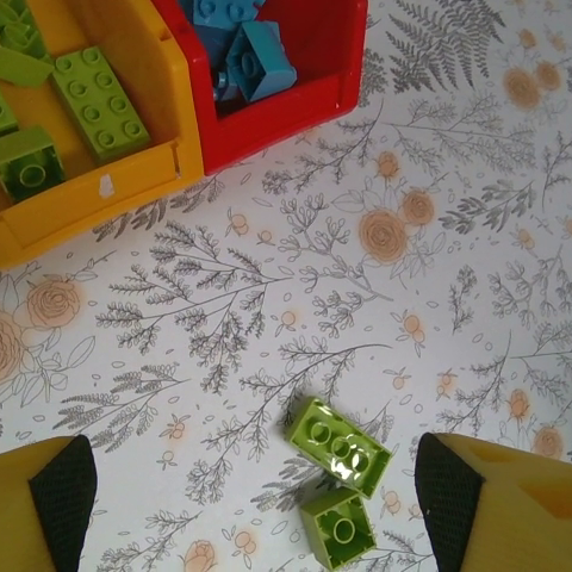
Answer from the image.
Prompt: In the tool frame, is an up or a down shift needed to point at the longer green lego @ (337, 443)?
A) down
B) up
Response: A)

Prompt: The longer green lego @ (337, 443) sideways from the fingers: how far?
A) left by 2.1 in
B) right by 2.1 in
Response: B)

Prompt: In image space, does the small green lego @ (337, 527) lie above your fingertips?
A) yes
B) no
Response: B)

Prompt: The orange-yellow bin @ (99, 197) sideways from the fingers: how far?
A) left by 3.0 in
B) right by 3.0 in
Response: A)

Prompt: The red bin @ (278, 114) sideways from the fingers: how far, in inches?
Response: right by 0.6 in

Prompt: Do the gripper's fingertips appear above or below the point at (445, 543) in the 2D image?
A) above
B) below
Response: A)

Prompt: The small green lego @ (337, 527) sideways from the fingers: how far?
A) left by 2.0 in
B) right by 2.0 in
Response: B)

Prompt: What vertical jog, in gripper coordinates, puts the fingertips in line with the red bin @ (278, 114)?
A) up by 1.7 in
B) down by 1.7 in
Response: A)

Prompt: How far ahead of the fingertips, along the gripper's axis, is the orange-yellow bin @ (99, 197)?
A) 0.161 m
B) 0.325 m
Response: A)

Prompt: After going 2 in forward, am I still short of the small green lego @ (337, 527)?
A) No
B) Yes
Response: B)

